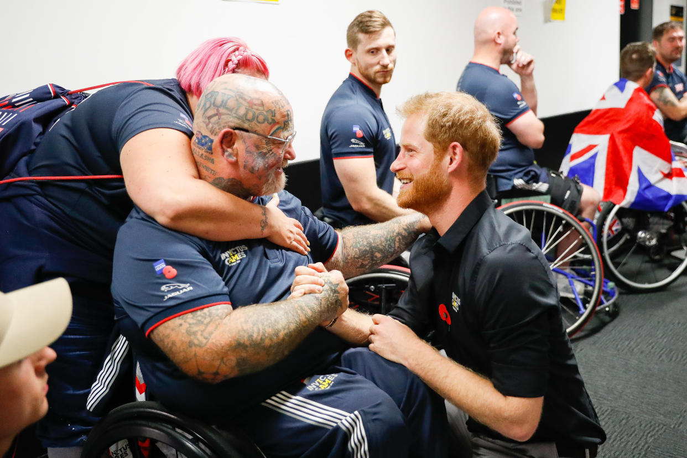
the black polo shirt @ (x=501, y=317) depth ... 151 centimeters
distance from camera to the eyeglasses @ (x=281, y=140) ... 157 centimeters
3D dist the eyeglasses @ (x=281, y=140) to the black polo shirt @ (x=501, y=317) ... 58 centimeters
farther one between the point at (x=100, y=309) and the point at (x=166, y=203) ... the point at (x=100, y=309)
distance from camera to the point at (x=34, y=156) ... 170 centimeters
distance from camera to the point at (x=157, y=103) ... 162 centimeters
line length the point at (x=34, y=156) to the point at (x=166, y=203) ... 43 centimeters
